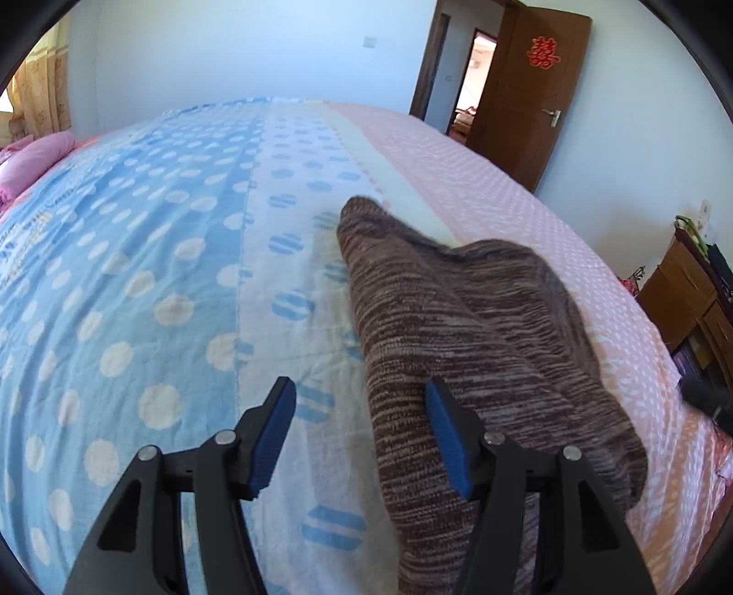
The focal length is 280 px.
Estimate the camera's range to the brown knit garment at (463, 338). Reply in plain English. Roughly 14.5 centimeters from the viewpoint.
Depth reading at the point at (412, 219)? Reply in plain English. The depth is 30.5 centimeters.
What depth does the camera see the bed at (137, 274) at? Reply in plain English. I'd estimate 18.8 centimeters.
I'd like the distance from the camera to the point at (378, 497). Reply in plain English. Roughly 11.7 centimeters.
Estimate the camera's range to the point at (459, 376). Reply in plain English. Its depth is about 13.2 centimeters.
How much farther off is the point at (401, 325) than the point at (316, 538)? Reply in plain English. 4.7 centimeters behind.
Checking: how far is the point at (502, 173) from my camera right now? Reply in plain English. Around 58.3 centimeters.
